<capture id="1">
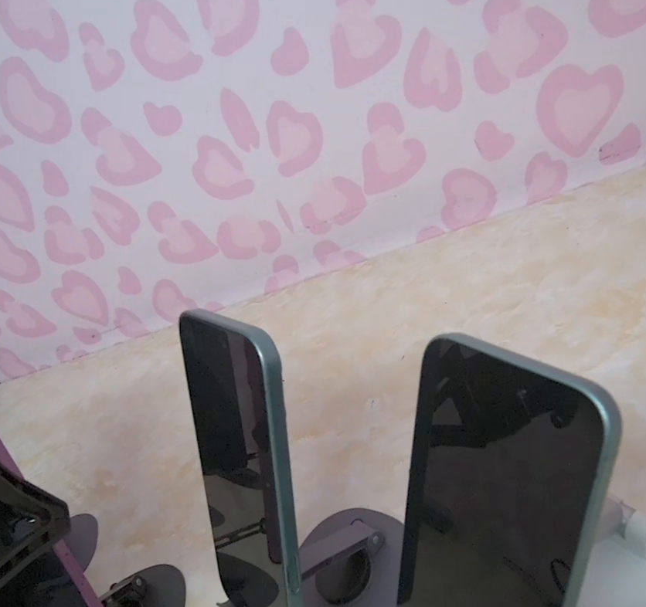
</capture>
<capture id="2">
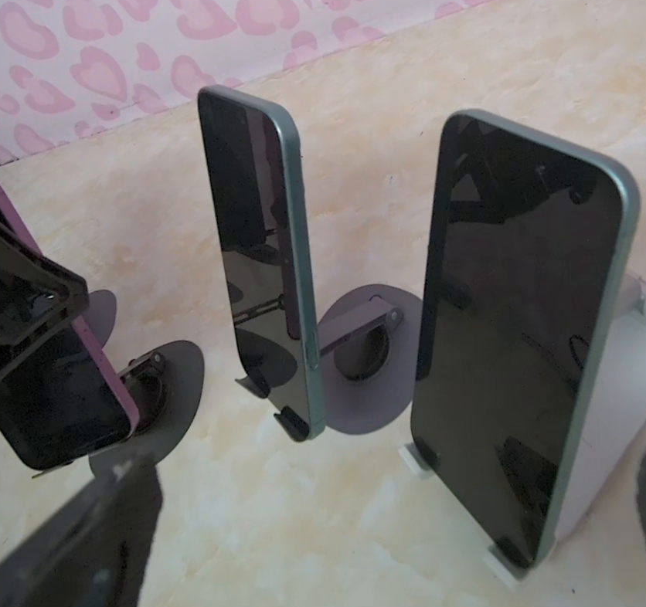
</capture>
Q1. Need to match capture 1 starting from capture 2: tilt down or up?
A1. up

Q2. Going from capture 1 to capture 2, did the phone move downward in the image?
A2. no

